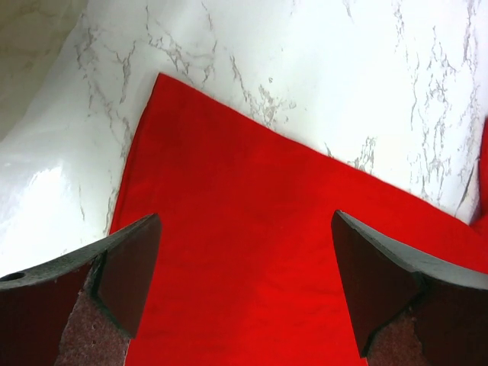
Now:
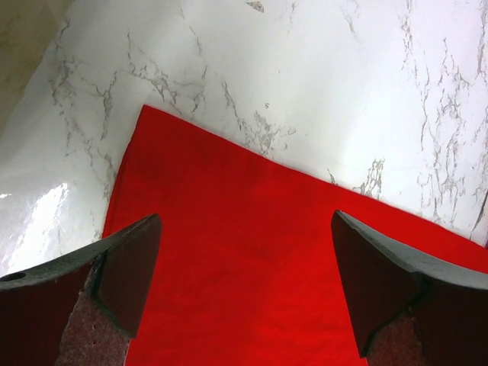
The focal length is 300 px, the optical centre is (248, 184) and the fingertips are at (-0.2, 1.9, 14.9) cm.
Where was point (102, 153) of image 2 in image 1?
[120, 116]
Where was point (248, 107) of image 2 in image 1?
[254, 81]
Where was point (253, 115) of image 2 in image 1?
[258, 88]
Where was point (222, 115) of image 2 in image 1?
[230, 86]
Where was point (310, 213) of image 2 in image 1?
[308, 183]
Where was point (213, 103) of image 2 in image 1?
[221, 75]
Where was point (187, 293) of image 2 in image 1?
[193, 250]
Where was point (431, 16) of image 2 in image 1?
[421, 5]
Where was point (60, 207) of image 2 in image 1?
[81, 163]
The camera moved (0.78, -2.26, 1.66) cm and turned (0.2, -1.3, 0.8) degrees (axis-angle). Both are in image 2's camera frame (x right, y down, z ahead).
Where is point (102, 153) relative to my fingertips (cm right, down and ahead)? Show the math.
Same point in image 1: (120, 116)
Lens distortion: small
Corrected for the turn = (120, 116) rotated by (-0.2, 1.3, -0.8) degrees = (127, 119)
Parallax in y = 119 − 153 = -34 px
Pixels from centre = 119 − 184 = -65 px
Depth = (focal length × move down − pixels from centre × move ahead) / parallax = (300 × (-2.26) − (-65) × 1.66) / (-34) = (-678 − (-107.9)) / (-34) = -570.1 / (-34) = 16.8 cm
Right of the camera = (x − centre x) × depth / focal length = (102 − 248) × 16.8 / 300 = -8.2 cm
Down from the camera = (y − centre y) × depth / focal length = (153 − 184) × 16.8 / 300 = -1.7 cm
Offset = (right, down, depth) − fingertips = (-8.2, -1.7, 16.8) − (-0.2, 1.9, 14.9) = (-8.0, -3.6, 1.9) cm
Between the fingers? no
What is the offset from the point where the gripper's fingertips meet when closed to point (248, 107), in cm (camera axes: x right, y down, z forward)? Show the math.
Same point in image 1: (254, 81)
Lens distortion: small
Corrected for the turn = (254, 81) rotated by (-0.2, 1.3, -0.8) degrees = (259, 82)
Parallax in y = 82 − 107 = -25 px
Pixels from centre = 82 − 184 = -102 px
Depth = (focal length × move down − pixels from centre × move ahead) / parallax = (300 × (-2.26) − (-102) × 1.66) / (-25) = (-678 − (-169.32)) / (-25) = -508.68 / (-25) = 20.3 cm
Right of the camera = (x − centre x) × depth / focal length = (248 − 248) × 20.3 / 300 = 0.0 cm
Down from the camera = (y − centre y) × depth / focal length = (107 − 184) × 20.3 / 300 = -5.2 cm
Offset = (right, down, depth) − fingertips = (0.0, -5.2, 20.3) − (-0.2, 1.9, 14.9) = (0.2, -7.1, 5.4) cm
Between the fingers? no
